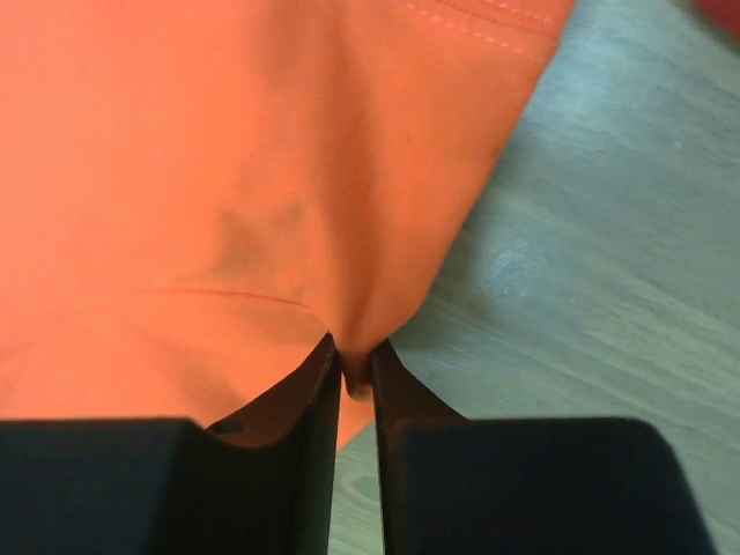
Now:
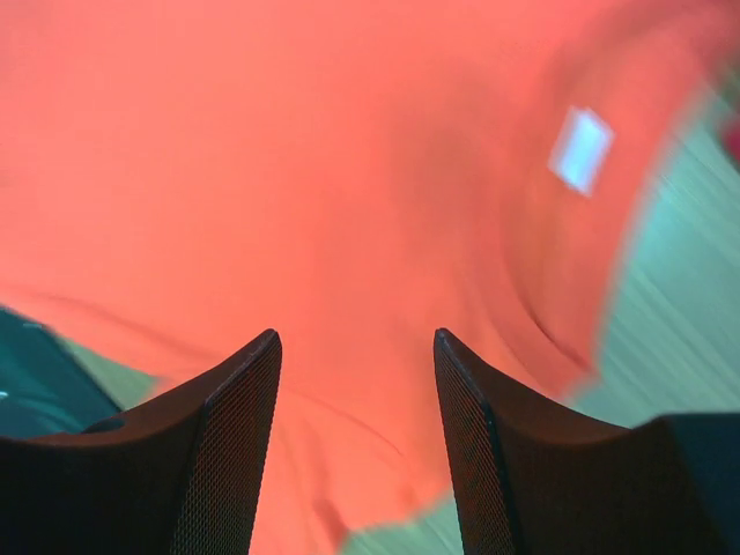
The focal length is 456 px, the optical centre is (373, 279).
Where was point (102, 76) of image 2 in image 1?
out of view
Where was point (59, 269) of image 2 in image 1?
out of view
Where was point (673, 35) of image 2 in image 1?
out of view
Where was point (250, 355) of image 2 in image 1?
on the gripper
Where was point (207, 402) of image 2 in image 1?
on the gripper
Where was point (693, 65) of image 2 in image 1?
out of view
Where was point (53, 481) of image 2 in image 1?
on the gripper
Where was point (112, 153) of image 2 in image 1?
out of view
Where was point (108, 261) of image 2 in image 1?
out of view
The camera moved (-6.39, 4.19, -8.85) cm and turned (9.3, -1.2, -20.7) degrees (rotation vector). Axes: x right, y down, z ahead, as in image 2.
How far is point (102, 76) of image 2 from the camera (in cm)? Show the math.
In image 1: out of view, so can't triangulate
Depth ≈ 26.9 cm
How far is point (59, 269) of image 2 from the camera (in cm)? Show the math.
In image 1: out of view, so can't triangulate
Depth ≈ 31.8 cm
